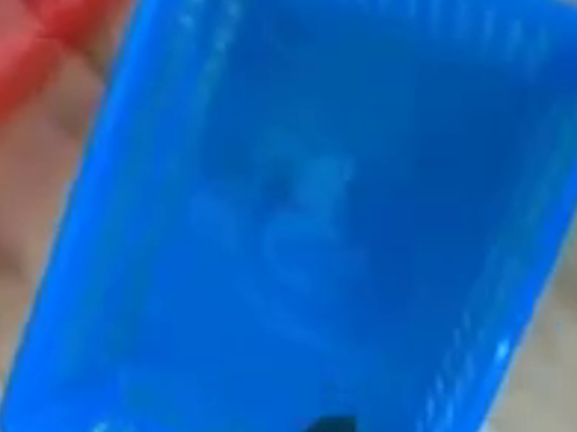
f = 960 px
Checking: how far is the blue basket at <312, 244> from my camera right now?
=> That's 11.5 inches.
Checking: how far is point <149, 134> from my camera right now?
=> That's 10.3 inches.
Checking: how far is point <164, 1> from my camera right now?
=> That's 9.4 inches.
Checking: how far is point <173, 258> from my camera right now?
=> That's 11.7 inches.
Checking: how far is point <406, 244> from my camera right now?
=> That's 11.3 inches.
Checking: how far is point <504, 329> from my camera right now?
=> That's 9.0 inches.
